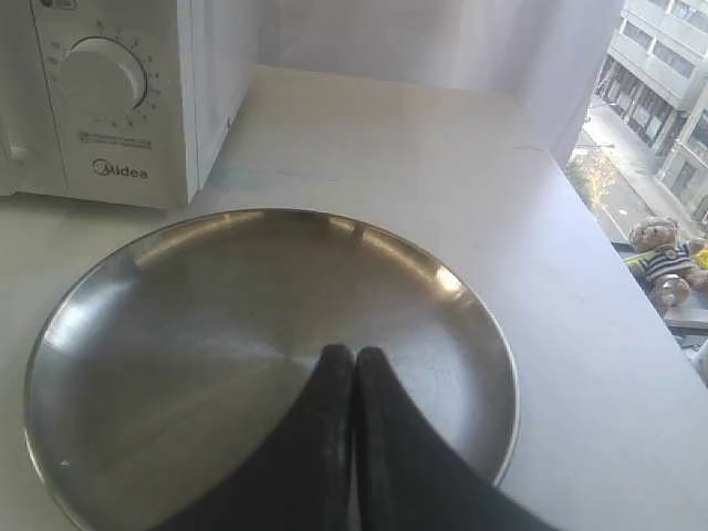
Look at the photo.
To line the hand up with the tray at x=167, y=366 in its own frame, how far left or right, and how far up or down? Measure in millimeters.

left 102 millimetres, down 101 millimetres

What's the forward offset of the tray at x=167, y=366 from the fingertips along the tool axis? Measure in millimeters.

165 millimetres

